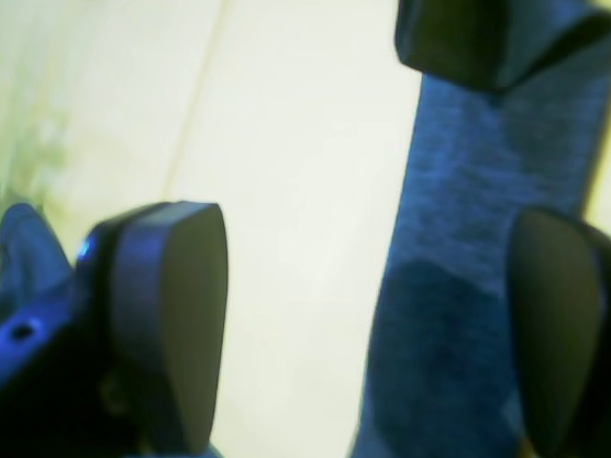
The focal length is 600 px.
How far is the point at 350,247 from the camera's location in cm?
17.9

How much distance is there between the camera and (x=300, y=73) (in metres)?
0.21

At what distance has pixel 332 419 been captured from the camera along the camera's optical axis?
6.68 inches

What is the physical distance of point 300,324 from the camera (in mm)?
187

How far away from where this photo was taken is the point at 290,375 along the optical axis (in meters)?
0.19

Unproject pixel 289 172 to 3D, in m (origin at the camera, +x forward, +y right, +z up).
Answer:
(0.207, -0.005, 0.019)

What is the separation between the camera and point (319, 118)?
20.2 centimetres

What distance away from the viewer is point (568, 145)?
127 mm

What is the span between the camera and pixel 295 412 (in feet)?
0.59

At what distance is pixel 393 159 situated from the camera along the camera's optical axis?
0.17 m
